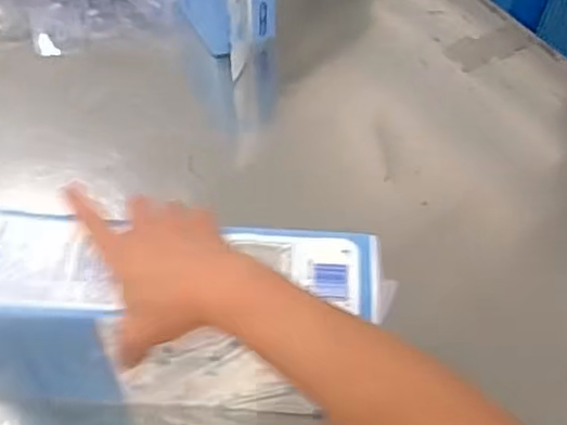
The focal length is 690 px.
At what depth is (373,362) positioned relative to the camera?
1.205ft

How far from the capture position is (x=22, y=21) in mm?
849

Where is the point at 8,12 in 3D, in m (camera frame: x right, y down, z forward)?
(-0.325, -0.235, 0.854)

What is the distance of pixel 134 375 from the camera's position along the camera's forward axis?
0.55 metres

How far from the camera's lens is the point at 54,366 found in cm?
53.9

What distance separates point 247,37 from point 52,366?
450 mm

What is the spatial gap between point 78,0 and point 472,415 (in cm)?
72.7

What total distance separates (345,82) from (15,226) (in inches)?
43.23

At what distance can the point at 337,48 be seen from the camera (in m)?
1.53

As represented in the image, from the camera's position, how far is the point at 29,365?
0.54 meters

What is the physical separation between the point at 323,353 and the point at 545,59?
2.083ft

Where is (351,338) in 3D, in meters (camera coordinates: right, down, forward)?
(0.039, 0.071, 0.378)

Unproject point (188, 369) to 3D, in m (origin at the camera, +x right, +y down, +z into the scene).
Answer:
(-0.073, 0.124, 0.534)

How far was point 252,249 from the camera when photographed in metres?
0.51

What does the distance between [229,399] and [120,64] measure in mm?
436

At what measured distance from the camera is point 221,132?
87.7 centimetres

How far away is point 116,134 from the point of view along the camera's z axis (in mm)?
773

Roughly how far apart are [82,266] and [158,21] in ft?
1.53
